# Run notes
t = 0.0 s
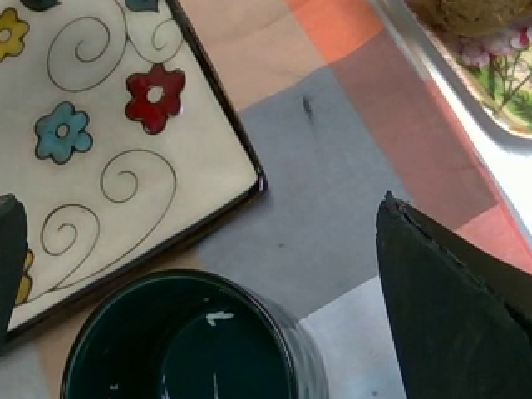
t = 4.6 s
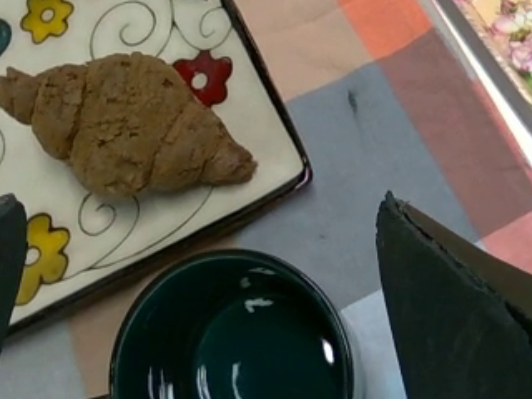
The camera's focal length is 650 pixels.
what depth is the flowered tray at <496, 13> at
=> Around 32.4 centimeters.
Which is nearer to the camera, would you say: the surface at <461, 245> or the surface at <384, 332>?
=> Going with the surface at <461, 245>.
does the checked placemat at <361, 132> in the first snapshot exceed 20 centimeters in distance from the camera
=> Yes.
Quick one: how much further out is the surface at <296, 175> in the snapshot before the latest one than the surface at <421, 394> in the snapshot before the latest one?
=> Something like 19.8 centimeters.
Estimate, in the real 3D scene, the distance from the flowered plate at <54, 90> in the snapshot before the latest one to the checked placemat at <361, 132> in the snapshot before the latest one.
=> I'd say 17.4 centimeters.
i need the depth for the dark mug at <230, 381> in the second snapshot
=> About 29.5 centimeters.
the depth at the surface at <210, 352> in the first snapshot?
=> 29.8 centimeters or so.
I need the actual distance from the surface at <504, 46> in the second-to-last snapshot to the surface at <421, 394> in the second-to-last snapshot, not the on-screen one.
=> 23.0 centimeters or so.
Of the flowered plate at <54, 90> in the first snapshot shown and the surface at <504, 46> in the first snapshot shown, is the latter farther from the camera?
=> No.
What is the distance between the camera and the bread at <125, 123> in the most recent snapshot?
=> That's 29.7 centimeters.
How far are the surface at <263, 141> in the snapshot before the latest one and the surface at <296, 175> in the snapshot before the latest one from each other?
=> I'd say 2.5 centimeters.
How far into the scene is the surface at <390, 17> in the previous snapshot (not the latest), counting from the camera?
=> The camera is 32.5 centimeters from the surface at <390, 17> in the previous snapshot (not the latest).
